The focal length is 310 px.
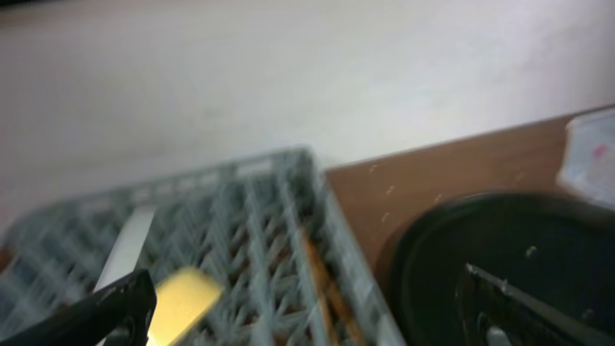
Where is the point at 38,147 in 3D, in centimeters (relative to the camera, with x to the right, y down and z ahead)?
(-49.4, -4.7, 56.5)

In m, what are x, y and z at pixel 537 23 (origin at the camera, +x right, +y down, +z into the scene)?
(0.447, -0.293, 0.603)

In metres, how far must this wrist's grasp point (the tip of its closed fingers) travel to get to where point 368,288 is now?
0.214

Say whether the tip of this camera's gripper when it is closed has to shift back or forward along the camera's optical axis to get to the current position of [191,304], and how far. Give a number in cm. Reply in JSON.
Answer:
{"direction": "forward", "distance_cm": 22.7}

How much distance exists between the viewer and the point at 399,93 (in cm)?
63.0

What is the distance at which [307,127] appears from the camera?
0.633m

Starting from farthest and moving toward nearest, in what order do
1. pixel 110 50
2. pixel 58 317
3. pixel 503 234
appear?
pixel 110 50 → pixel 503 234 → pixel 58 317

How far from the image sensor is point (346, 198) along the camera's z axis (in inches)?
22.74

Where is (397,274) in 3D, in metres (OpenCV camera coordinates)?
(0.117, 0.133, 0.410)

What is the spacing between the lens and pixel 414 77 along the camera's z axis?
24.33 inches

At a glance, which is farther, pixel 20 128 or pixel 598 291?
pixel 20 128

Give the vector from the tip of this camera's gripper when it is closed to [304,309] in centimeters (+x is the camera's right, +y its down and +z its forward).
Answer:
(-0.5, 13.3, 28.5)

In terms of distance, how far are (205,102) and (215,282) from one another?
0.323m

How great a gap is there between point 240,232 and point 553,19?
2.357ft

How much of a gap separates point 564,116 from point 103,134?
98.0 centimetres

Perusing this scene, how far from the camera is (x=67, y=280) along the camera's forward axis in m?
0.436

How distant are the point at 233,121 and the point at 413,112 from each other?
37.2cm

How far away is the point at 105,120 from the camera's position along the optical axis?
0.562 metres

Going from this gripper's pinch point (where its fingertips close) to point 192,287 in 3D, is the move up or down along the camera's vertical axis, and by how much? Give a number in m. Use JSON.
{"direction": "down", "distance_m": 0.090}

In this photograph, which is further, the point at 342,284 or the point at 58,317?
the point at 342,284

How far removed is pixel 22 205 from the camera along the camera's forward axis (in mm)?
614

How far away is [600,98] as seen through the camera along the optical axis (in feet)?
2.351

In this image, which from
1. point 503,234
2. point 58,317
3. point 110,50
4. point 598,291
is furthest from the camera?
point 110,50

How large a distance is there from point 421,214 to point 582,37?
1.734 feet

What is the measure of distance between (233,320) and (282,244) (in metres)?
0.133

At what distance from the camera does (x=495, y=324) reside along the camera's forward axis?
78 millimetres
